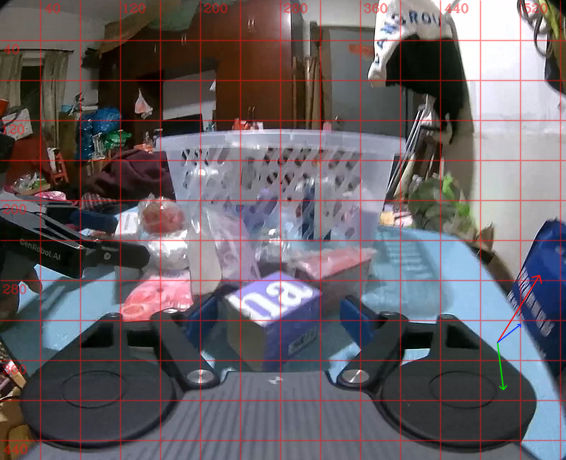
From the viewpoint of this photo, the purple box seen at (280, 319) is 11.2 centimeters away.
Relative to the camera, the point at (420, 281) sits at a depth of 23.0 centimeters.
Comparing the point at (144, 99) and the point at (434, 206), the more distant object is the point at (144, 99).
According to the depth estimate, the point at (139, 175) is 89.8 centimeters from the camera.
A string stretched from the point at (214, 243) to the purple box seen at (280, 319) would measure 7.5 centimeters.
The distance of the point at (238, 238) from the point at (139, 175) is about 91.7 centimeters.
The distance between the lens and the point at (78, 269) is 13.1 centimeters.
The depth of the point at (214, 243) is 16.5 centimeters.
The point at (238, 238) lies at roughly 17.9 centimeters from the camera.
